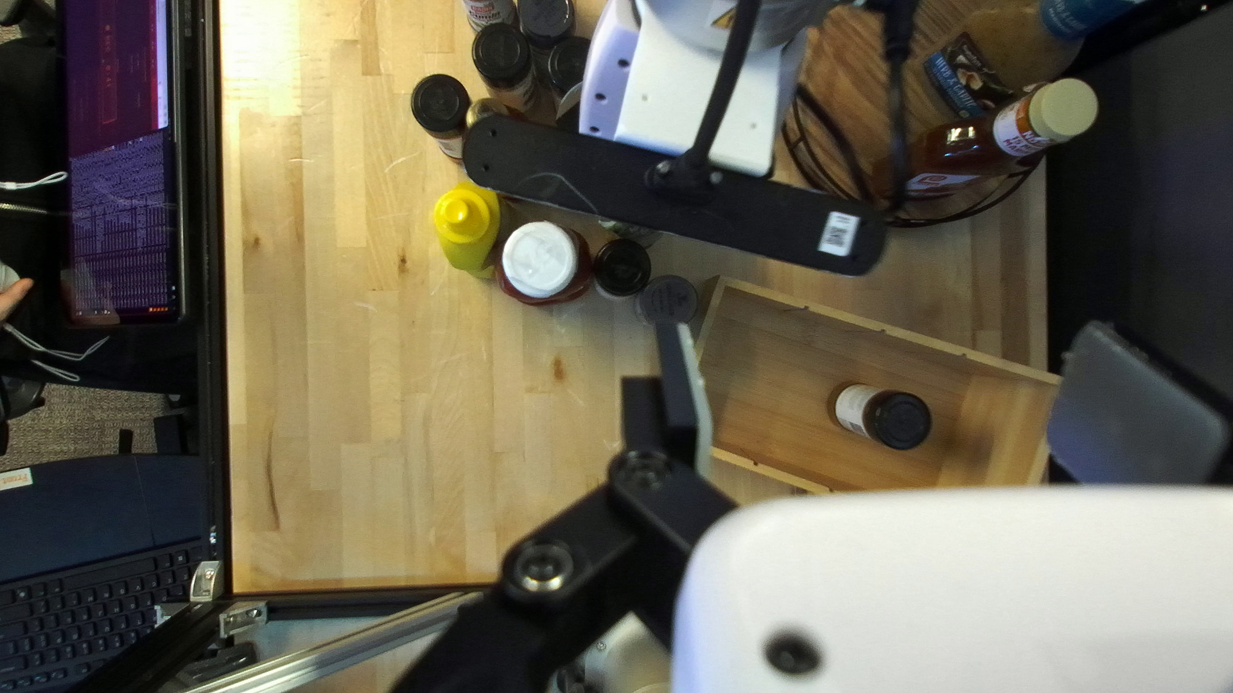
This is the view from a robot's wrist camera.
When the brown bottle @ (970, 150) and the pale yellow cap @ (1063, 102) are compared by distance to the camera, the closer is the pale yellow cap.
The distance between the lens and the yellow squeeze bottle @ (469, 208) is 47 cm.
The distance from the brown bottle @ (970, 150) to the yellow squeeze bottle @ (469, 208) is 35 cm.
